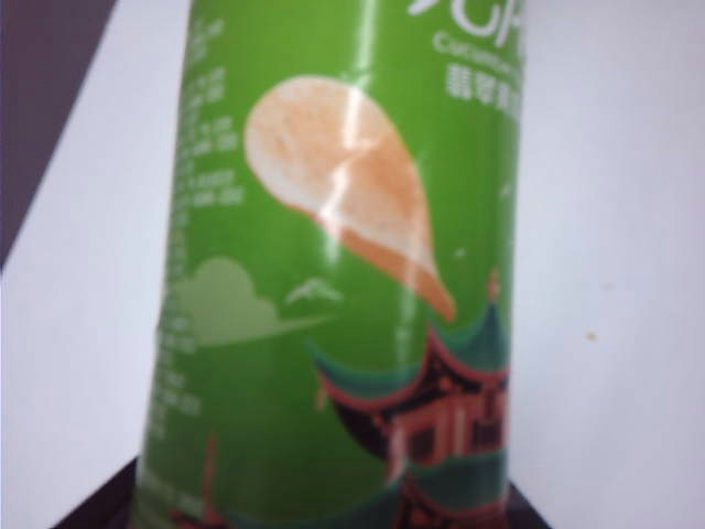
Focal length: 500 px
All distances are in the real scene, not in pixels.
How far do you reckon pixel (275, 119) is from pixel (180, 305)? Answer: 2.6 cm.
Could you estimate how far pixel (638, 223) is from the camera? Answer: 20.8 cm.
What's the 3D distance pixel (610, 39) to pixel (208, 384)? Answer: 23.4 cm.
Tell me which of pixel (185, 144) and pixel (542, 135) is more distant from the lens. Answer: Pixel (542, 135).
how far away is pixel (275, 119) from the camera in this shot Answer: 5.9 cm.
